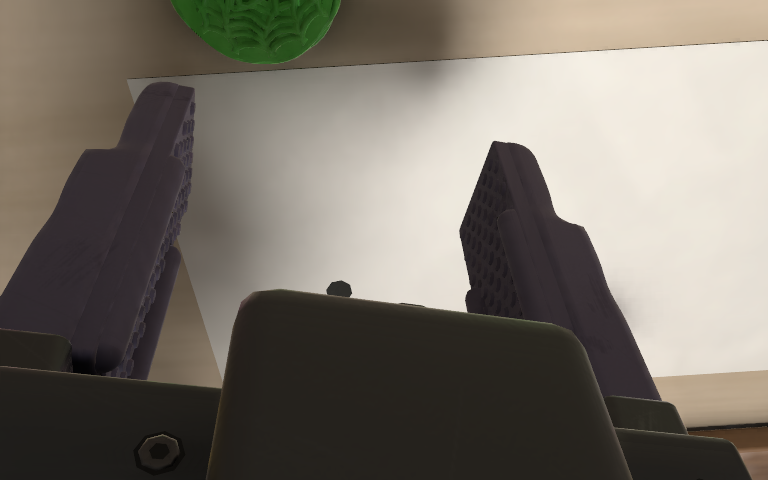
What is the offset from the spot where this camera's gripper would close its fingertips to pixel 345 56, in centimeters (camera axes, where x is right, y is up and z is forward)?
(-0.2, 4.0, 5.3)

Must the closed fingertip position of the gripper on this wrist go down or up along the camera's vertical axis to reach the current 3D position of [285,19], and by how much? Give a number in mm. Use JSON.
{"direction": "up", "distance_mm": 44}

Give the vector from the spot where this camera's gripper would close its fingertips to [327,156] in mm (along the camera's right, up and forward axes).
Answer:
(-9, 12, 76)

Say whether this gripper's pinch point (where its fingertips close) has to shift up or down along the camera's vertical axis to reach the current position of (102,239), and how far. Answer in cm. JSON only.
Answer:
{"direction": "down", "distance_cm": 1.8}

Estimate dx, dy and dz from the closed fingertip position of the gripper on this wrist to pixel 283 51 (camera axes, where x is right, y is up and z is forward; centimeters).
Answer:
(-1.9, 3.7, 3.6)

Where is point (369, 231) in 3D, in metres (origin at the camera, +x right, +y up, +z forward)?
(-0.006, 0.003, 0.255)

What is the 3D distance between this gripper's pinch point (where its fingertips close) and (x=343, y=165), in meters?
0.079

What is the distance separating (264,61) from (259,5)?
0.059ft

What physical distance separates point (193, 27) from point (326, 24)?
0.038 meters

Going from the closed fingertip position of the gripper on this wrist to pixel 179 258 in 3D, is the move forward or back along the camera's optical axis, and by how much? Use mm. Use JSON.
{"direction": "back", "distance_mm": 21}

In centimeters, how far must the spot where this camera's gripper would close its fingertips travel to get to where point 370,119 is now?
7.1

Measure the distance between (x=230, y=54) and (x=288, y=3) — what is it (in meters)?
0.024

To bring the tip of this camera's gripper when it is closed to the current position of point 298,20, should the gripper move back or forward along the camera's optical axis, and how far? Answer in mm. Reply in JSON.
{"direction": "forward", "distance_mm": 30}

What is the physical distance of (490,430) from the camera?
0.162 feet

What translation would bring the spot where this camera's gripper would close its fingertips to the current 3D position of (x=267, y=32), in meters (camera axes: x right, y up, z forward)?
(-0.022, 0.041, 0.031)

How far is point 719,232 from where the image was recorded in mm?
263

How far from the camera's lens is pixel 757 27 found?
0.210 metres

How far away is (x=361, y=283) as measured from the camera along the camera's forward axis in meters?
0.272

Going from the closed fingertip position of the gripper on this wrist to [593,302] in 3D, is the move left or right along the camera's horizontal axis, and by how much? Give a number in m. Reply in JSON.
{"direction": "right", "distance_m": 0.047}

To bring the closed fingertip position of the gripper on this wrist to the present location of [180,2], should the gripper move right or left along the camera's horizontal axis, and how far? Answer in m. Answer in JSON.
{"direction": "left", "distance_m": 0.045}
